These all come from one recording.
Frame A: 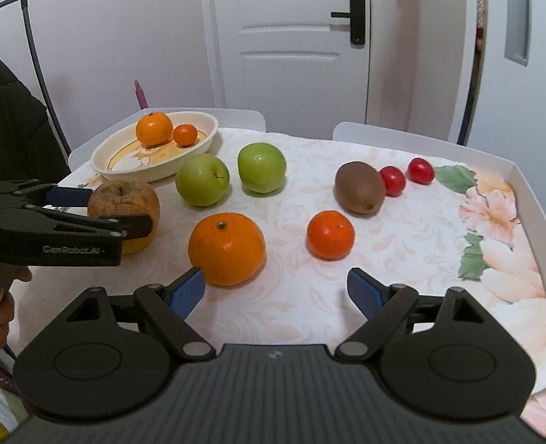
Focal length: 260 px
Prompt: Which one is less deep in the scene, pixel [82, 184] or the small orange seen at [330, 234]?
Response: the small orange seen at [330, 234]

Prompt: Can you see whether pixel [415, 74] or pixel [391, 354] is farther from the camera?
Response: pixel [415, 74]

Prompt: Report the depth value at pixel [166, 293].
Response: 9.4 cm

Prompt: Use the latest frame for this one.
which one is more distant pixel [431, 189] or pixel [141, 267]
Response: pixel [431, 189]

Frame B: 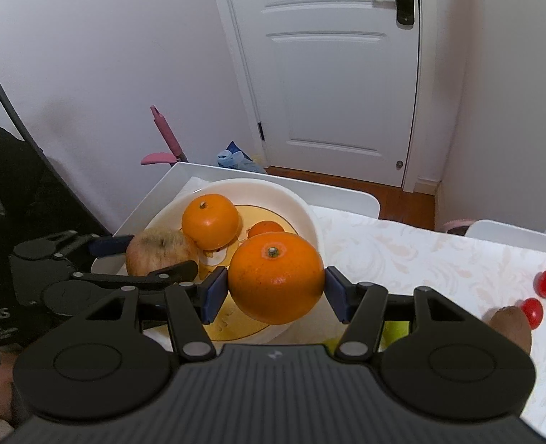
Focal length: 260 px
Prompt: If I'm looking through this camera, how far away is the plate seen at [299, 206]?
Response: 27.3 cm

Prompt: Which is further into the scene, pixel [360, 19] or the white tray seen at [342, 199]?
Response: pixel [360, 19]

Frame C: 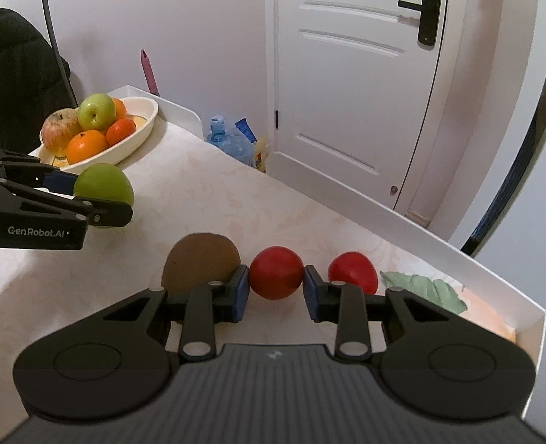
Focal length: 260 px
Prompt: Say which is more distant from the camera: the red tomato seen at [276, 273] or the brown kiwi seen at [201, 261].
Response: the brown kiwi

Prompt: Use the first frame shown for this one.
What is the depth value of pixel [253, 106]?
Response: 132.7 cm

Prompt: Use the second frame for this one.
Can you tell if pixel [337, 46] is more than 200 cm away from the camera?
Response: no

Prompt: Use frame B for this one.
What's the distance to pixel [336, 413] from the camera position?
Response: 3.9 cm

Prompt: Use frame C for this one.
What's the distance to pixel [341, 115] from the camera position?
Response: 112.0 cm

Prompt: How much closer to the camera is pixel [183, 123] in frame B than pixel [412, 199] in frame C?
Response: 15.9 cm

